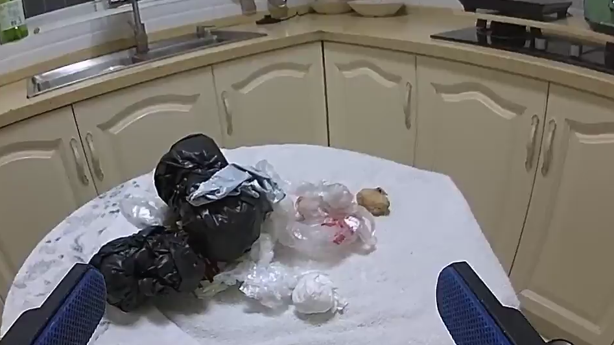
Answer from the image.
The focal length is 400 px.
- Sweeping your eyes across from the left edge, would the black plastic bag at 148,263 be seen after or before the midpoint?
= before
- Would turning the camera to the left make the black plastic bag at 148,263 drift toward the edge of the frame?
= no
